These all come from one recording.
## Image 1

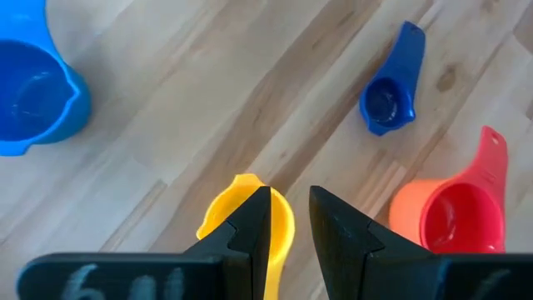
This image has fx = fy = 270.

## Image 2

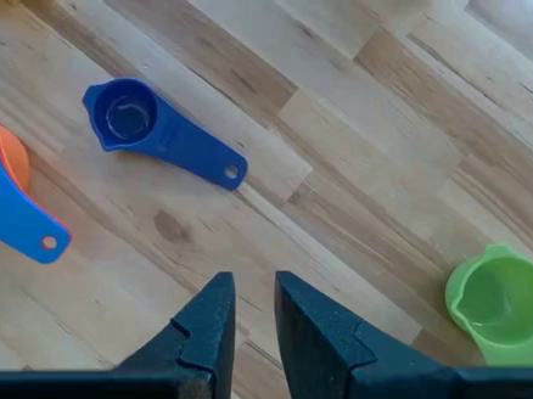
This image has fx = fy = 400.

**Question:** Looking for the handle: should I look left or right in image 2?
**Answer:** left

